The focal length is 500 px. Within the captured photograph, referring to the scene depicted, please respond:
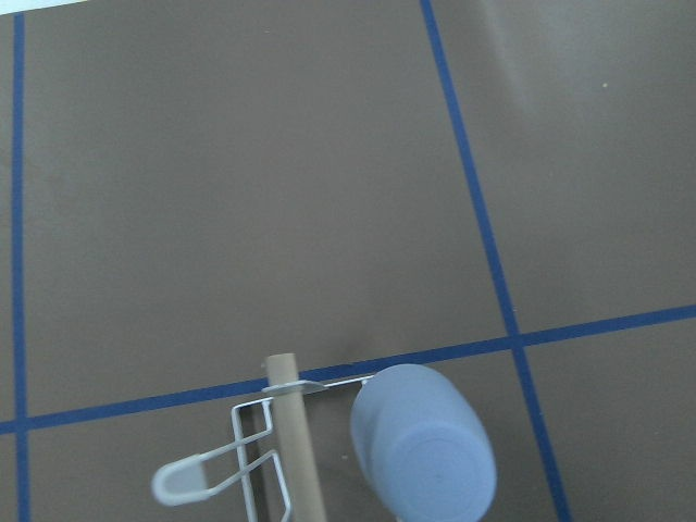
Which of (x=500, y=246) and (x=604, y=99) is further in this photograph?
(x=604, y=99)

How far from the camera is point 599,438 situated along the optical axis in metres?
0.381

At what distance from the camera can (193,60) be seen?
0.479 m

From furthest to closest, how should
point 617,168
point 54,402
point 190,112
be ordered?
point 190,112 → point 617,168 → point 54,402

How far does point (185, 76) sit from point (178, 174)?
0.327 feet

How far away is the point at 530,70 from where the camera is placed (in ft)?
1.519

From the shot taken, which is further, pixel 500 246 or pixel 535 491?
pixel 500 246

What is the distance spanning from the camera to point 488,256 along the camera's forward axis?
42.0cm

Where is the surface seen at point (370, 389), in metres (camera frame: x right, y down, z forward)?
(0.014, 0.077, 0.307)

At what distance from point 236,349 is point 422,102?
0.893 feet

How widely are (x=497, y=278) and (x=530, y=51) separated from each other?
0.724 feet

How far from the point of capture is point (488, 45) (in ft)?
1.543

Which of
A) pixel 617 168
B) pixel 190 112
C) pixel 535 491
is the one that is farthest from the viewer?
pixel 190 112

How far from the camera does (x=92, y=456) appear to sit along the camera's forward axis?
391mm

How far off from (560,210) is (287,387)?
304 mm

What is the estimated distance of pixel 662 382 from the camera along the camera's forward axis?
390 millimetres

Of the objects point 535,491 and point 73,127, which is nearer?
point 535,491

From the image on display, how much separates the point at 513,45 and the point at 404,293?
25.8 cm

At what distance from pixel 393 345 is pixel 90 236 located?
276 millimetres

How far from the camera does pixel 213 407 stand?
0.398 metres

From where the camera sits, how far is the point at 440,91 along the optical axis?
1.513ft

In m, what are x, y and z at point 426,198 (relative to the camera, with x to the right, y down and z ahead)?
(0.068, -0.056, 0.436)

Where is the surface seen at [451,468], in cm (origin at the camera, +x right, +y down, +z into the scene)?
(4.8, 9.6, 23.6)
